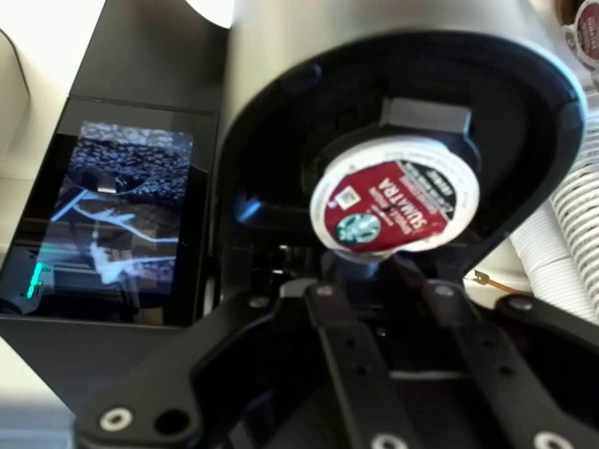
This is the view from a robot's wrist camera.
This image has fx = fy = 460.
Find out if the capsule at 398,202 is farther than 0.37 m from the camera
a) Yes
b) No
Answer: b) No
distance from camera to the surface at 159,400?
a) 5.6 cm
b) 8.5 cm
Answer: b) 8.5 cm
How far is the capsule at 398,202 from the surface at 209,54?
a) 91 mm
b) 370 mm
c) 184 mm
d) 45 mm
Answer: c) 184 mm
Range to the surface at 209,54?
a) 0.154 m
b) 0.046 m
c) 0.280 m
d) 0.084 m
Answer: c) 0.280 m
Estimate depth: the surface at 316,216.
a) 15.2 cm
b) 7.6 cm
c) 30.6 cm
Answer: a) 15.2 cm
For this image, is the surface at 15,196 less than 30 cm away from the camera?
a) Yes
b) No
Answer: b) No
